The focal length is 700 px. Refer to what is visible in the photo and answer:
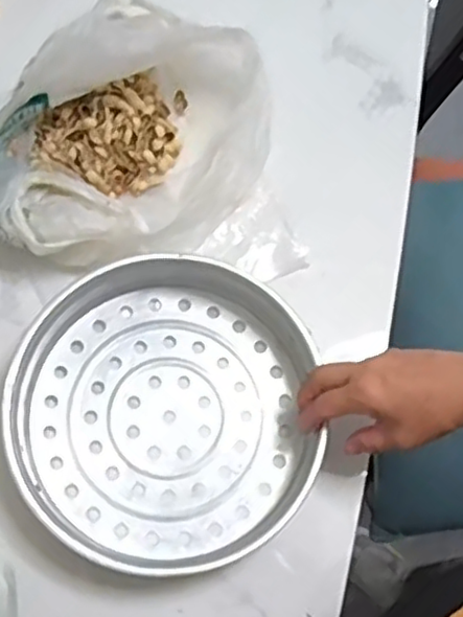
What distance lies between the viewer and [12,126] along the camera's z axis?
2.147 ft

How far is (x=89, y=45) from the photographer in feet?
2.096

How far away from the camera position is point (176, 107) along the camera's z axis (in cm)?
72.3

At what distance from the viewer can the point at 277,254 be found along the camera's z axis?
0.677 meters

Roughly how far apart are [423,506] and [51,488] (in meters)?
0.448

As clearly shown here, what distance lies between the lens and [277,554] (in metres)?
0.596

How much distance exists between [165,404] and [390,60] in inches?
17.13

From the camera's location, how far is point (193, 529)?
59.5cm

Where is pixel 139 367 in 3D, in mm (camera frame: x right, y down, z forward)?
(-84, 54, 636)

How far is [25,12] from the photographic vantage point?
30.14 inches

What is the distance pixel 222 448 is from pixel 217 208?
225mm

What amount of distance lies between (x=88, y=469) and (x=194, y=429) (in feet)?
0.326

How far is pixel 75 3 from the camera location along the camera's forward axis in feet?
2.533

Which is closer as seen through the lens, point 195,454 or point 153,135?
point 195,454

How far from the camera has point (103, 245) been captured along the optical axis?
62.4 centimetres

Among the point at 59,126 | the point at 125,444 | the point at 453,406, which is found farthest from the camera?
the point at 59,126

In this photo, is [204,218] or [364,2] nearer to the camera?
[204,218]

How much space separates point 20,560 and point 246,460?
208 millimetres

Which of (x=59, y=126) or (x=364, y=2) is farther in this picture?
(x=364, y=2)

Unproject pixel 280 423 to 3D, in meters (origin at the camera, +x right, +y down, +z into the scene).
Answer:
(0.044, 0.104, 0.631)

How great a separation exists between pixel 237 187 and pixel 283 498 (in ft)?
0.951

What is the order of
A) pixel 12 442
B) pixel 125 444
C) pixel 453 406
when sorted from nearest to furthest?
pixel 453 406 < pixel 12 442 < pixel 125 444

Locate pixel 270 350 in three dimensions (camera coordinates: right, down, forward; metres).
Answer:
(0.035, 0.040, 0.648)
